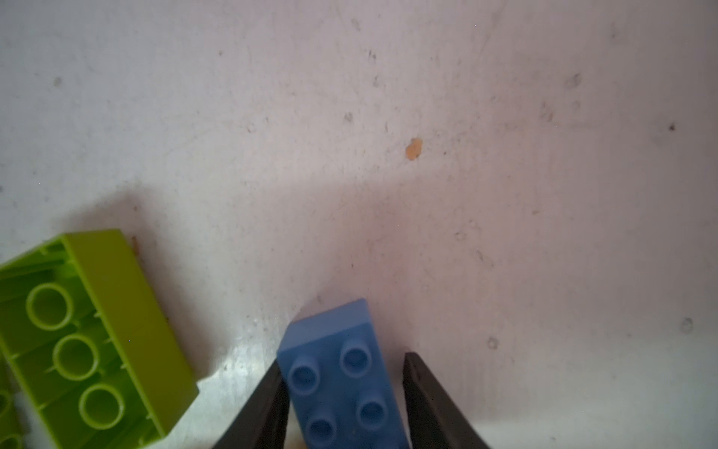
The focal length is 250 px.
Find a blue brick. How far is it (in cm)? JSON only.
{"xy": [330, 360], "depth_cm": 7.8}
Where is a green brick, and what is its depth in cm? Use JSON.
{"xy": [101, 368], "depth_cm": 7.8}
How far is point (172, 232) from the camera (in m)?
0.094
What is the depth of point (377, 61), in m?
0.091
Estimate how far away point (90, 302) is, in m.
0.079
